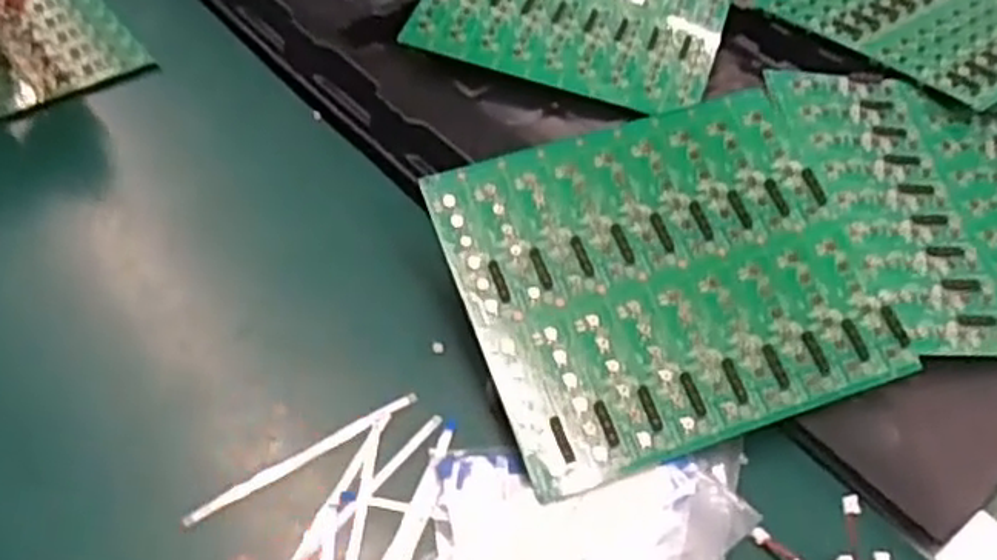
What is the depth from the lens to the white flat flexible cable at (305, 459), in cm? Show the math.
Edge pixels: (181, 522), (416, 396)
Real size across the view ≈ 12.6 cm
Size in the image = √((416 − 181)² + (522 − 396)²) = 267 px
Focal length ≈ 970 px
Depth = focal length × real size / size in the image = 970 × 12.6 / 267 = 45.8 cm
